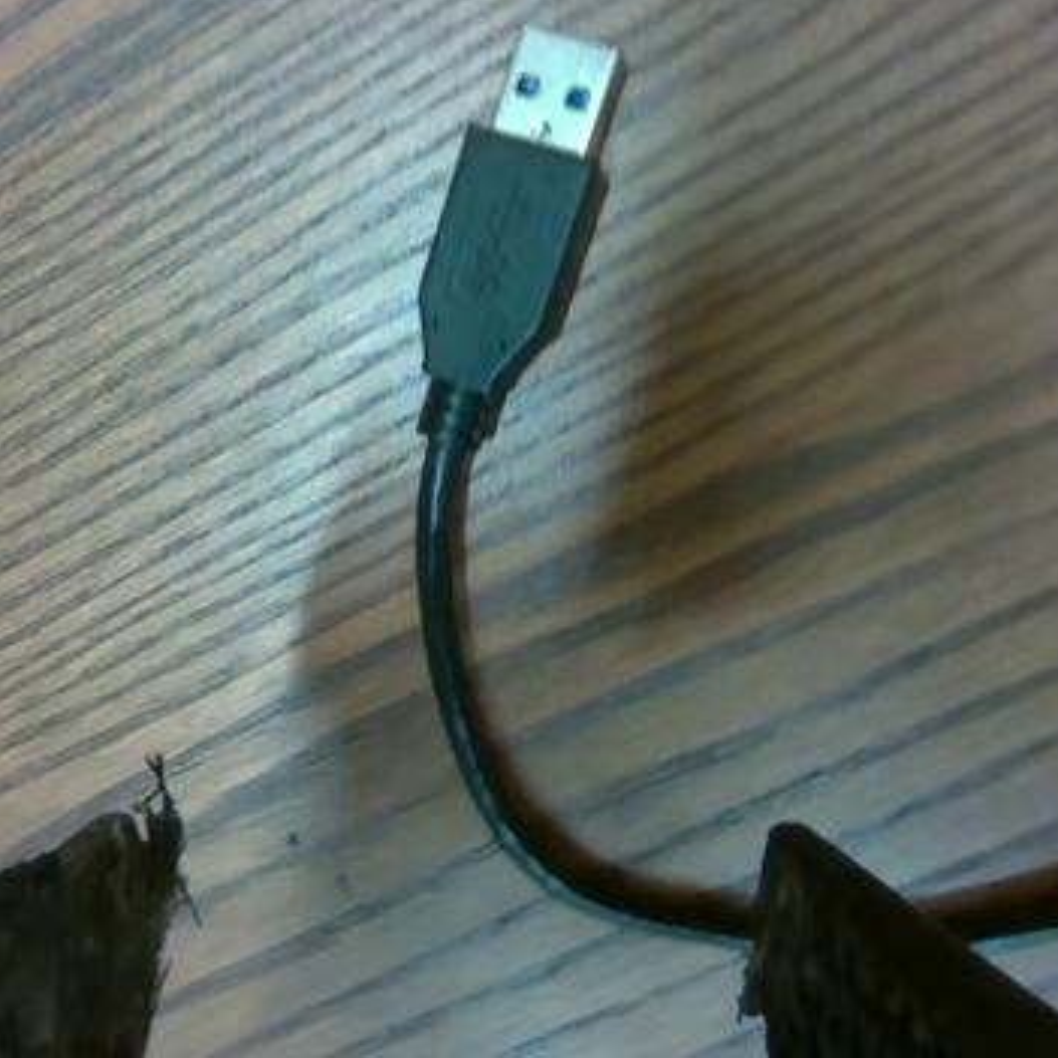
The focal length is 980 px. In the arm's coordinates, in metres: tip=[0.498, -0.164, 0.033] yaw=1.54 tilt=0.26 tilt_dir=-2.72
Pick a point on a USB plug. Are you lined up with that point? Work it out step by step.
USB plug: pixel (529, 182)
Where the gripper would land: (501, 721)
Offset right in the image ≈ 0.003 m
Offset up in the image ≈ 0.067 m
Image right, in the arm's axes = (cos(yaw), sin(yaw)) = (cos(1.54), sin(1.54)) = (0.031, 1.000)
Image up, in the arm's axes = (-sin(yaw), cos(yaw)) = (-1.000, 0.031)
Move = offset right × image right + offset up × image up = 0.003 × (0.031, 1.000) + 0.067 × (-1.000, 0.031) = (-0.067, 0.005) m
Goal = tip + move = (0.498, -0.164) + (-0.067, 0.005) = (0.431, -0.159) m
Length of the move = √((-0.067)² + 0.005²) = 0.067 m
Lined up (within 0.02 m)? 0.067 ≥ 0.02, so no
